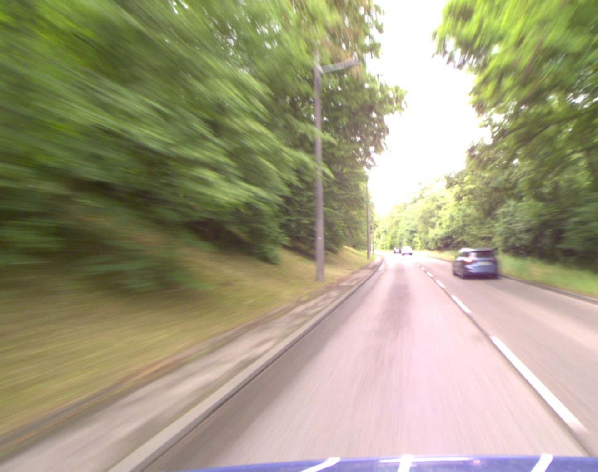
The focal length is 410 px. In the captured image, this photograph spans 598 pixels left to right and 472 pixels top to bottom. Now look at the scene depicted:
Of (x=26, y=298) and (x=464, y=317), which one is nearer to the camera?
(x=26, y=298)

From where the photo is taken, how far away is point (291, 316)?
10024mm

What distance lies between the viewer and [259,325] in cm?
907

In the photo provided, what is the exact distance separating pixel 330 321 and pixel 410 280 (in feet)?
34.6

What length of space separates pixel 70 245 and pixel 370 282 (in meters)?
12.9

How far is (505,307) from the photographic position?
32.2 ft

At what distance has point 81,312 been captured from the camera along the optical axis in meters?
7.21

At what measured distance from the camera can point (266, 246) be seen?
16944 mm

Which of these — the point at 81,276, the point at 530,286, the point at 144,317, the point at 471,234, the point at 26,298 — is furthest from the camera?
the point at 471,234

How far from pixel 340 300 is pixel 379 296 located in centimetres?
173

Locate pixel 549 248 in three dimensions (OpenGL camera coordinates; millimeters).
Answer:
(13093, -639, -19177)

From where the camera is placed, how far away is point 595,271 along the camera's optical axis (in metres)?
12.0

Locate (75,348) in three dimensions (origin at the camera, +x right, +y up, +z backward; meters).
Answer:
(-2.70, -1.46, -6.20)

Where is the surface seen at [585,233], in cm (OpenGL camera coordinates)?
(918, 13, -1148)

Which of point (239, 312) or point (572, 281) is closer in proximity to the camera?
point (239, 312)

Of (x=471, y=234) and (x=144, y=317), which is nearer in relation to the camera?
(x=144, y=317)

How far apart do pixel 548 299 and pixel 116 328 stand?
34.7ft

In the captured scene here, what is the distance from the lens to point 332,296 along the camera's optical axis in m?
13.9

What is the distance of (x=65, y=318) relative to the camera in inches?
272

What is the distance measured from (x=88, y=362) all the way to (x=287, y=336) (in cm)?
302

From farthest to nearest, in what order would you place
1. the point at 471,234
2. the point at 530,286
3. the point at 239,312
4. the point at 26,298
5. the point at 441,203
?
the point at 441,203 → the point at 471,234 → the point at 530,286 → the point at 239,312 → the point at 26,298

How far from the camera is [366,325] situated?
887 centimetres

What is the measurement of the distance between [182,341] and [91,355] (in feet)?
4.49
